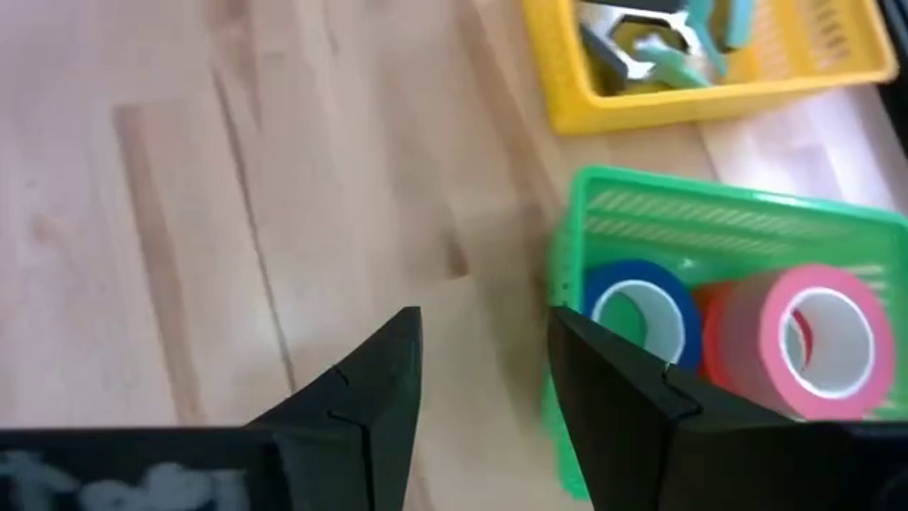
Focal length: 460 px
> Which way should the pink tape roll at (833,389) slide to get closer to the centre of the photo, left or right? Return JSON.
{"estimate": "left"}
> Placing cropped thumbnails of the pink tape roll at (833,389) and the blue roll at (639,278) side by side in their original left-to-right order, which would be at the right end, the pink tape roll at (833,389) or the blue roll at (639,278)? Return JSON.
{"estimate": "the pink tape roll"}
